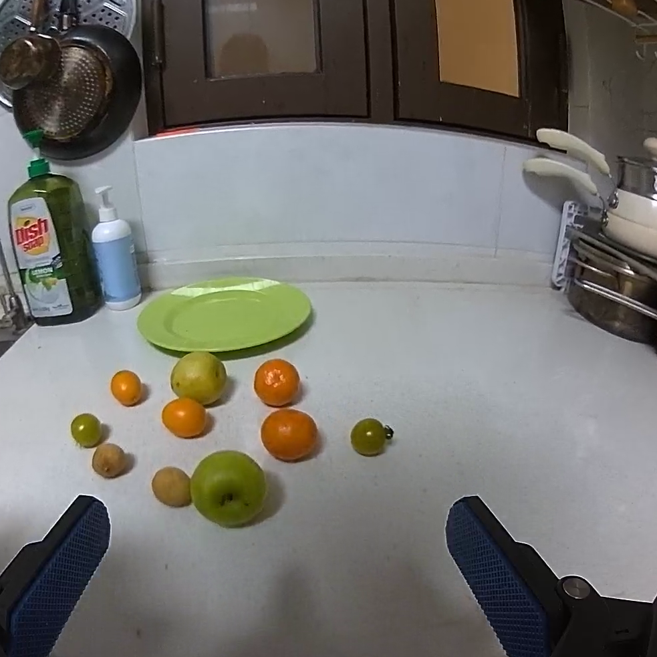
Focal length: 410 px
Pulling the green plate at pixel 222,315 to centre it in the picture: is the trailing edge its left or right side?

left

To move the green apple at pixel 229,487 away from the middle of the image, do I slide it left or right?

left

